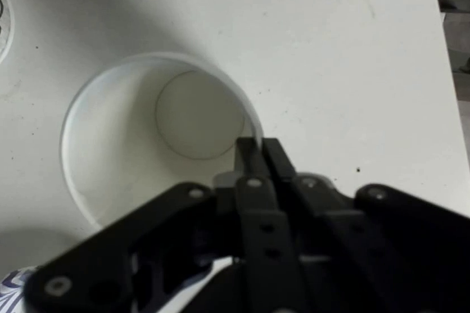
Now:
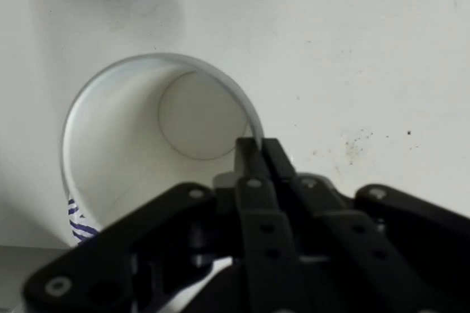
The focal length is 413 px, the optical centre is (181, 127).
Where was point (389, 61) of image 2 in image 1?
[315, 93]
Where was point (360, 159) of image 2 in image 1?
hidden
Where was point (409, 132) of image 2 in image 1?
[358, 169]
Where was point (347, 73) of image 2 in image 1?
[271, 117]
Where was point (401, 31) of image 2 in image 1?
[319, 56]
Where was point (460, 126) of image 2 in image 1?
[410, 151]
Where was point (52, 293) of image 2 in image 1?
on the gripper
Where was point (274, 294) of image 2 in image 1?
on the gripper
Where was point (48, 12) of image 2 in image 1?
out of view
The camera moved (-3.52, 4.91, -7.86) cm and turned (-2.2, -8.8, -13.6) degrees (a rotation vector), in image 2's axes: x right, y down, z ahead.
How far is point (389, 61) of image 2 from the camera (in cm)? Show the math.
In image 1: (315, 93)
Lens distortion: small
Without the rotation = (315, 93) rotated by (2.2, 8.8, 13.6) degrees = (396, 117)
Disparity in y = 117 - 61 = 56 px
Pixels from centre = 117 - 127 = -10 px
Depth = (focal length × move down - pixels from centre × move ahead) / disparity = (413 × 4.91 - (-10) × (-7.86)) / 56 = (2027.83 - 78.6) / 56 = 1949.23 / 56 = 34.8 cm
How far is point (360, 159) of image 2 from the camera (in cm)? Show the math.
In image 1: hidden, so can't triangulate
Estimated depth ≈ 37.0 cm
